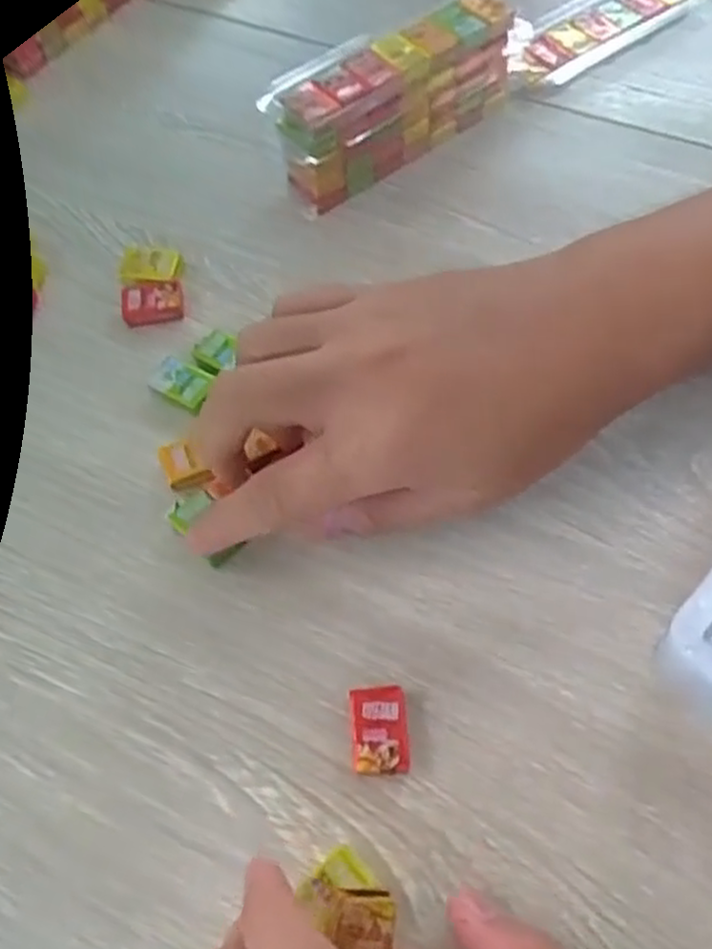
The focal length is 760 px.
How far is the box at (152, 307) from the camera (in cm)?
32.7
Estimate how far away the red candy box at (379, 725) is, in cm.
23.8
